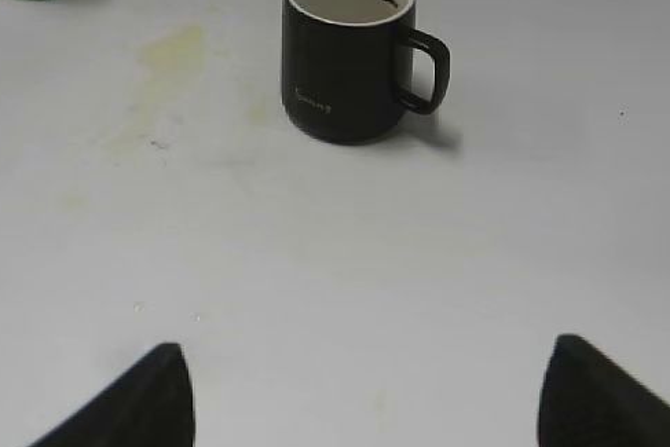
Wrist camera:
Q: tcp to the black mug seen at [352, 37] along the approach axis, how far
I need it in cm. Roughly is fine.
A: 30 centimetres
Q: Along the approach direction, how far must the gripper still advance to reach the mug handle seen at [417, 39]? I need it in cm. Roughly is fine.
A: 32 centimetres
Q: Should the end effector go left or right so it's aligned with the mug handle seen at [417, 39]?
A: right
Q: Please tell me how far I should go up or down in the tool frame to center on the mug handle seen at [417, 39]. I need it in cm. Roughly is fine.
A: up by 2 centimetres
